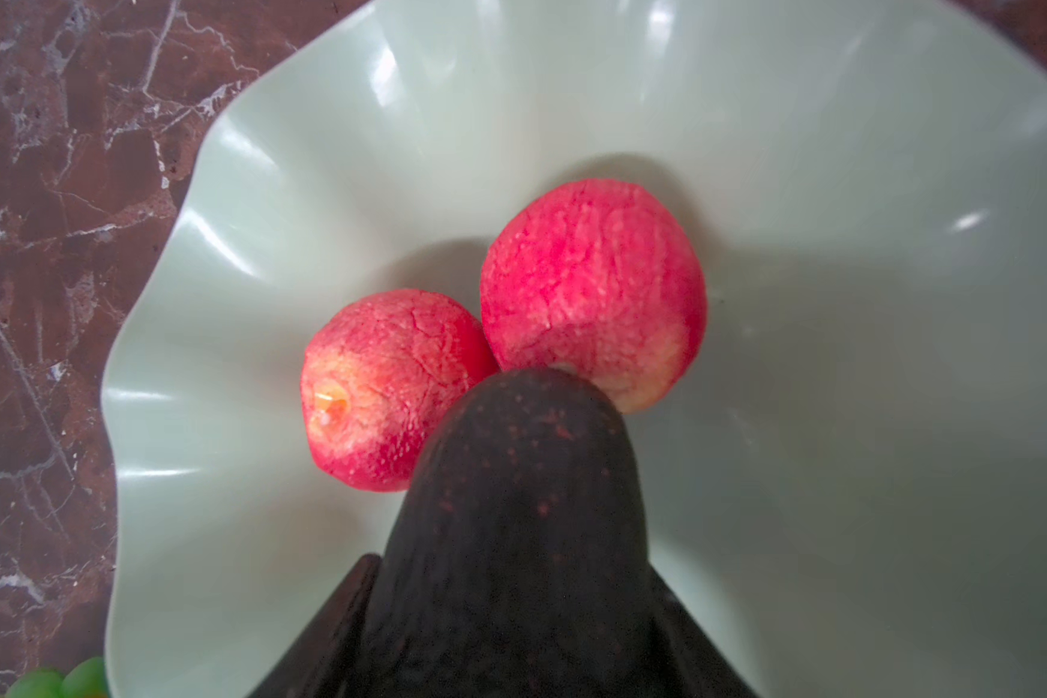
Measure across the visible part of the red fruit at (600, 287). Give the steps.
Actual size ≈ 5.2 cm
Edge pixels: (490, 248), (704, 325)
Apparent size = √((704 − 490)² + (325 − 248)²) = 227 px
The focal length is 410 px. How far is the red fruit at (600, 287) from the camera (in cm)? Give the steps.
Depth = focal length × actual size / apparent size = 410 × 5.2 / 227 = 9.4 cm
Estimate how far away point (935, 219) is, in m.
0.072
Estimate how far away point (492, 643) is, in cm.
5.6
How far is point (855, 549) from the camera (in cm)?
9.1
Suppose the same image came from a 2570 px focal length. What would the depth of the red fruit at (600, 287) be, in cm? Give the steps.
Depth = focal length × actual size / apparent size = 2570 × 5.2 / 227 = 58.9 cm
